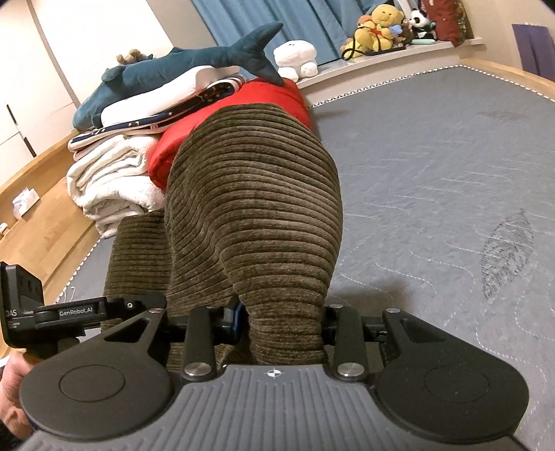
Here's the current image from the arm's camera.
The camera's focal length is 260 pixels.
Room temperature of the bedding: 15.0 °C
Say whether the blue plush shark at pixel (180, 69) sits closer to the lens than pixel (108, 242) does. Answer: yes
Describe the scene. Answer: A gripper holds up a bunched brown ribbed cloth over a bed with a grey quilted surface. Folded blankets, a red item and a blue plush shark are piled at the left, and more soft toys sit on a ledge at the back. Part of a hand is visible at the lower left.
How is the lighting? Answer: Bright and fairly even.
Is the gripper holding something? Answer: Yes, a ribbed cloth.
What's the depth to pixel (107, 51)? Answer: The depth is 40 inches.
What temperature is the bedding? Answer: The bedding is at 15.0 °C.
